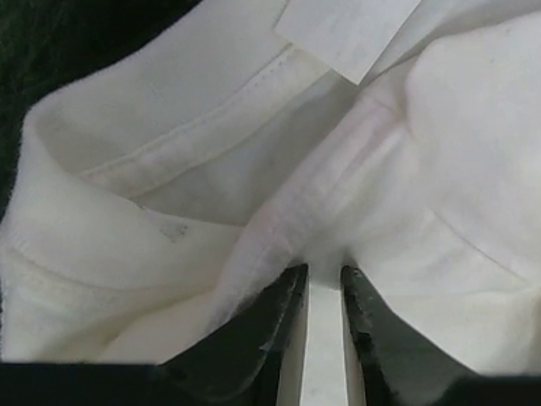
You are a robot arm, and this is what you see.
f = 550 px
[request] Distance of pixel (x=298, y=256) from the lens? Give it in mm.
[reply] ~141 millimeters.
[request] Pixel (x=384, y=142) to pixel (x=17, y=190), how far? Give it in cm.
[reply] ~8.2 centimeters.
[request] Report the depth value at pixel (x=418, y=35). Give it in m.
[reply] ~0.130 meters.
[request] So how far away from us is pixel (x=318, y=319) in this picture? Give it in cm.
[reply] ~16.2 centimeters.
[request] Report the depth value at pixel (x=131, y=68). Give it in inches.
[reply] ~4.5 inches.
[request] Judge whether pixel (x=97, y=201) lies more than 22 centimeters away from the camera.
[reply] No.
